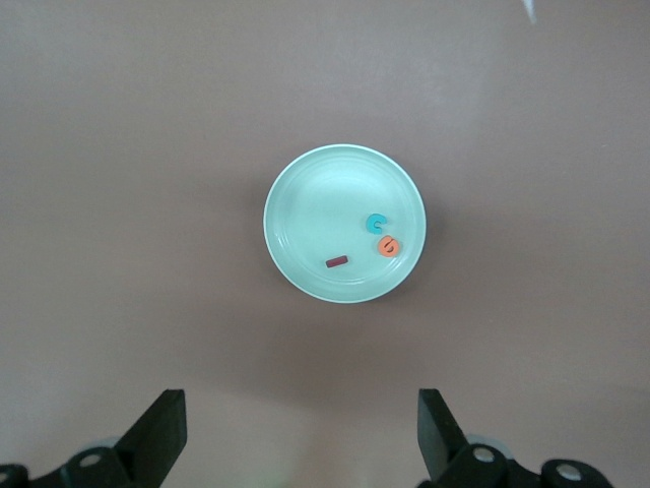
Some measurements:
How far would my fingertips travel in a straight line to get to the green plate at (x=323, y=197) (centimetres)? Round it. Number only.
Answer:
35
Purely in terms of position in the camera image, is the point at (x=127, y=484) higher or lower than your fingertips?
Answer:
lower
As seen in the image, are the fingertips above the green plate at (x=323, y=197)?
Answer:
no
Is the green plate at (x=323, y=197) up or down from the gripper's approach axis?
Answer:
up
